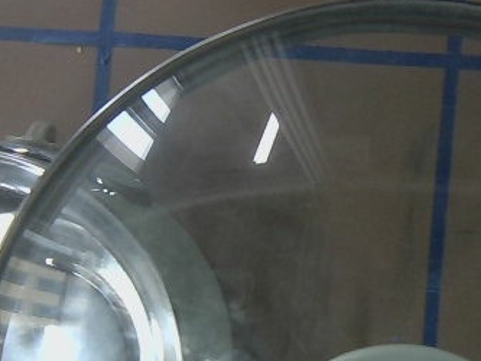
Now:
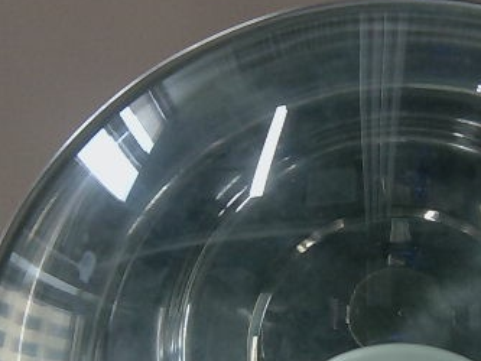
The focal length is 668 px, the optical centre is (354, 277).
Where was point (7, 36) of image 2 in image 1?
out of view
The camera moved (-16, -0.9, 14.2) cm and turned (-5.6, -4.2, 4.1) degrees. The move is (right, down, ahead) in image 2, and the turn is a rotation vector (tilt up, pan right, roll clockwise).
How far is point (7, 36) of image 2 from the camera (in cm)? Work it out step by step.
Same point in image 1: out of view, so can't triangulate
Depth by eye: about 33.2 cm
